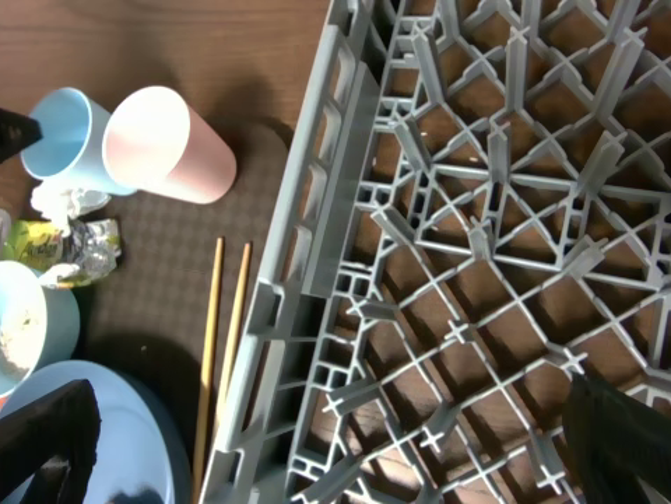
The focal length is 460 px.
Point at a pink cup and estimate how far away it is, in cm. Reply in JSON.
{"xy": [144, 139], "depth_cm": 35.7}
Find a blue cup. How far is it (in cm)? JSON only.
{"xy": [4, 289], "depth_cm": 42.4}
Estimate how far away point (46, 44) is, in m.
0.52
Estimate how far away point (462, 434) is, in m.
0.29
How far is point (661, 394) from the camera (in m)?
0.25
